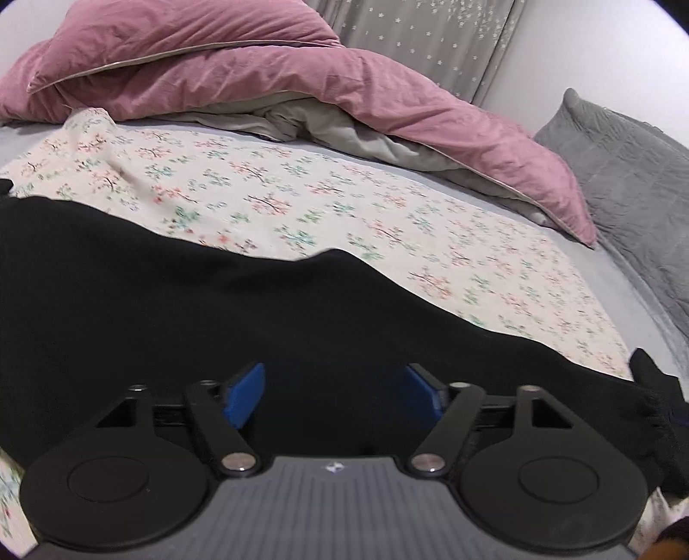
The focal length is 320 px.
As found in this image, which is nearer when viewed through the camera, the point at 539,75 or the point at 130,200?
the point at 130,200

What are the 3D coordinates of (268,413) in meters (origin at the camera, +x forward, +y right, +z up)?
(0.171, -0.037, -0.071)

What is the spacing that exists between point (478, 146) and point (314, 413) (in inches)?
27.43

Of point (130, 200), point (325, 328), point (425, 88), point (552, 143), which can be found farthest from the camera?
point (552, 143)

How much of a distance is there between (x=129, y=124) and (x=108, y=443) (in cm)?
60.0

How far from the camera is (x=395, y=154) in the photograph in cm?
60.0

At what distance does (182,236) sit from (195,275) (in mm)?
71

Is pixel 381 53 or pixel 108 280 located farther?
pixel 381 53

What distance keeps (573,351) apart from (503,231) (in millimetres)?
319

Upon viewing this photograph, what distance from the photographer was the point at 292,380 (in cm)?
19.0

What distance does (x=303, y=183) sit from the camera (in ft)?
1.394

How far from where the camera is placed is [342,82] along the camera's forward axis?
0.495m

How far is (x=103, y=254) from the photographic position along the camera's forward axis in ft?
0.641

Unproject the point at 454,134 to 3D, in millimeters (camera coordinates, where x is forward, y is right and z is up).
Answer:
(609, 275, 350)

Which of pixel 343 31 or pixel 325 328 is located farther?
pixel 343 31

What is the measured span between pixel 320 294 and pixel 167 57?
0.553 meters

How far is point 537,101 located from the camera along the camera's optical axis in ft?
4.712

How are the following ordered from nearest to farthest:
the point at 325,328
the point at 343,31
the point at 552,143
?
1. the point at 325,328
2. the point at 552,143
3. the point at 343,31

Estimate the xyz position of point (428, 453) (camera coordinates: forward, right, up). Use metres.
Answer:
(0.061, 0.021, -0.036)

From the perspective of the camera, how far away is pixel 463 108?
641 mm

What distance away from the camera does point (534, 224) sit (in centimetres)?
72.3

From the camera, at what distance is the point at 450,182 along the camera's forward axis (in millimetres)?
698

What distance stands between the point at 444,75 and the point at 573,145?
115.4 centimetres
